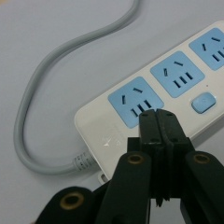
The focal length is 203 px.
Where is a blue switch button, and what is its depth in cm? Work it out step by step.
Pixel: (203, 102)
Edge pixels: (194, 109), (212, 96)
Span in the image = sqrt((212 - 194)^2 + (109 - 96)^2) = 22 px
True span ≈ 1.7 cm
Depth = focal length * true span / span in the image = 203 * 1.7 / 22 = 15.7 cm
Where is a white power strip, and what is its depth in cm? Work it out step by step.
Pixel: (184, 88)
Edge pixels: (153, 60), (199, 131)
Span in the image = sqrt((199 - 153)^2 + (131 - 60)^2) = 85 px
True span ≈ 7.1 cm
Depth = focal length * true span / span in the image = 203 * 7.1 / 85 = 17.0 cm
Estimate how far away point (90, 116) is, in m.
0.160
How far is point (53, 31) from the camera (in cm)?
23.4
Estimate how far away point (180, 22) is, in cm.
22.7
